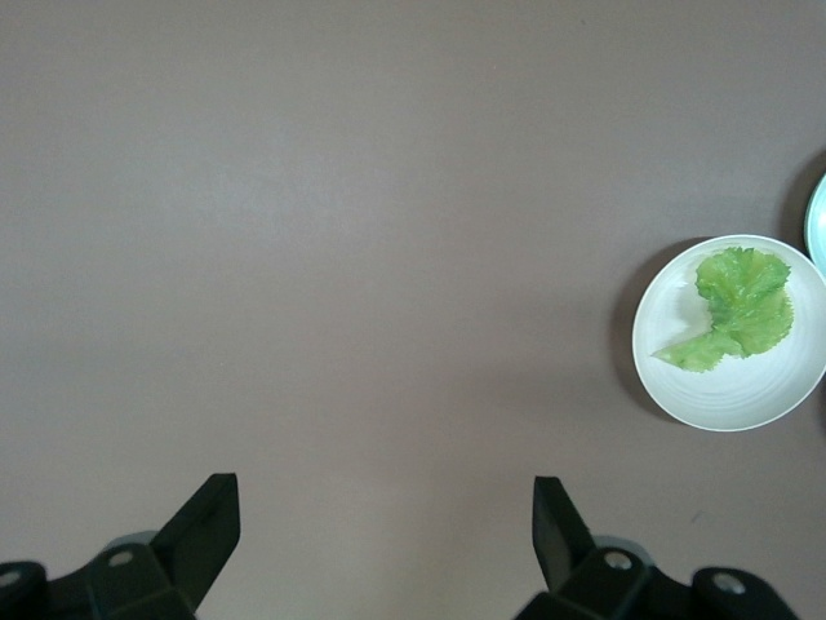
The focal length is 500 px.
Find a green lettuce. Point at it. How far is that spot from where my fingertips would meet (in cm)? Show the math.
Where the fingertips would meet: pixel (385, 504), depth ≈ 16.4 cm
Green lettuce: pixel (741, 280), depth ≈ 55.3 cm
Ahead = object depth − fingertip depth = 55.3 − 16.4 = 38.9 cm
Right of the fingertips ≈ 37.2 cm
Down from the fingertips ≈ -10.1 cm
Total distance = √(ahead² + right² + down²) = √(38.9² + 37.2² + (-10.1)²) = 54.8 cm
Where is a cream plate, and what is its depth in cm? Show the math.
Position in the image: (746, 393)
Opposite edges: (729, 237), (729, 430)
Span in the image = 430 − 237 = 193 px
True span ≈ 22.1 cm
Depth = focal length × true span / span in the image = 500 × 22.1 / 193 = 57.3 cm
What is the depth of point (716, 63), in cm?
54.7
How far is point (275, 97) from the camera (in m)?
0.57
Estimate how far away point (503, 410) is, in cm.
61.1
